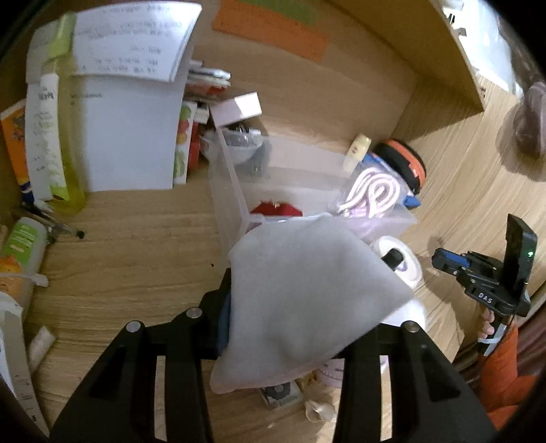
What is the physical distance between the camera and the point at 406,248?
20.4 centimetres

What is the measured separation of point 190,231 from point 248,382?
0.172 m

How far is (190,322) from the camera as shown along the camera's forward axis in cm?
7.1

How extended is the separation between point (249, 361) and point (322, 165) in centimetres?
31.4

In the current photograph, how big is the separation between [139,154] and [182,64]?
113 mm

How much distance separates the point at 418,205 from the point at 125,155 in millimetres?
592

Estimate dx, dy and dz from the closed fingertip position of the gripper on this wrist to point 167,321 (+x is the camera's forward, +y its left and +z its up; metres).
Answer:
(0.006, 0.082, -0.045)

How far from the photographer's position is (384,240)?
201mm

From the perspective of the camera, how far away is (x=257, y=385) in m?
0.067

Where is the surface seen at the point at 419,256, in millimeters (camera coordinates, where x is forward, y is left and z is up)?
(328, -282, -70)

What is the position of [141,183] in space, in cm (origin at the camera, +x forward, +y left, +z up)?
(22.2, 16.3, 4.6)

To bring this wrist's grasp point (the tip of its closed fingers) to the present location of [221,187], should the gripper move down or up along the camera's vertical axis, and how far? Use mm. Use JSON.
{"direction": "up", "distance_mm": 68}

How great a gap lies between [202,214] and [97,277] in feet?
0.452

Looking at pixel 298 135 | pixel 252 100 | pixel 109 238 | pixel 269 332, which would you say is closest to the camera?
pixel 269 332

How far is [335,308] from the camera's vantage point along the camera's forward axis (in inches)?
2.91

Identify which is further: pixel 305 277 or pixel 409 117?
pixel 409 117

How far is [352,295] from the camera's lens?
7.5 cm

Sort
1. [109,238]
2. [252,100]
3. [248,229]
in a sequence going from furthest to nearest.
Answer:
[252,100] > [109,238] > [248,229]

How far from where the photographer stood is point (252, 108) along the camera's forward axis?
269mm

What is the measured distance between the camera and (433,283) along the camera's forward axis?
0.284m

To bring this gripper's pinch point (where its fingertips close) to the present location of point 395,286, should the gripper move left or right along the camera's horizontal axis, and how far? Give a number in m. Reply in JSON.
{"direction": "right", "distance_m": 0.049}

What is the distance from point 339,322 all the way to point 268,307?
0.031 metres

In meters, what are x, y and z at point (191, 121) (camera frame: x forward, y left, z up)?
(0.216, 0.096, 0.118)

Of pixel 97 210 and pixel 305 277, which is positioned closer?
pixel 305 277

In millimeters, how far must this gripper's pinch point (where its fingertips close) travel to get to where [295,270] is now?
41

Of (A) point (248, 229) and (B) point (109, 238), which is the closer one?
(A) point (248, 229)

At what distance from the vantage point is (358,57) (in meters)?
0.311
